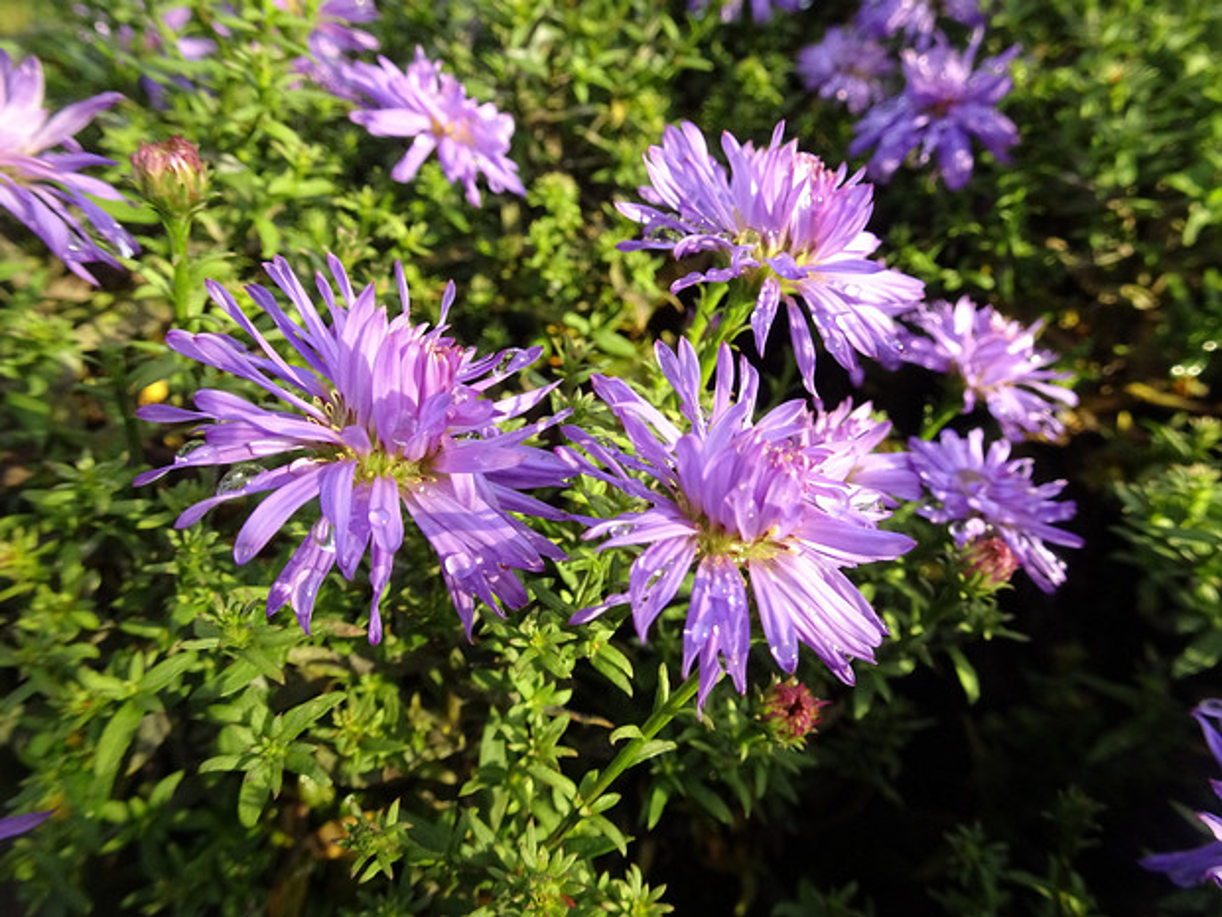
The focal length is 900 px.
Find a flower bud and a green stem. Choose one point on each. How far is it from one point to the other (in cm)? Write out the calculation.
Flower bud: at (170, 174), depth: about 9.6 cm
Green stem: at (623, 760), depth: about 8.9 cm
Gap across the image: about 7.8 cm
Depth gap = 9.6 - 8.9 = 0.7 cm
Straight-line distance = sqrt(gap across the image^2 + depth gap^2) = sqrt(7.8^2 + 0.7^2) = 7.8 cm
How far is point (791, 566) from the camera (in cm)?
8.5
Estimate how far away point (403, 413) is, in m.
0.081
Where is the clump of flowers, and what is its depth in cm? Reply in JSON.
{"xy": [369, 446], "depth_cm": 8.3}
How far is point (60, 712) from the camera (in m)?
0.100
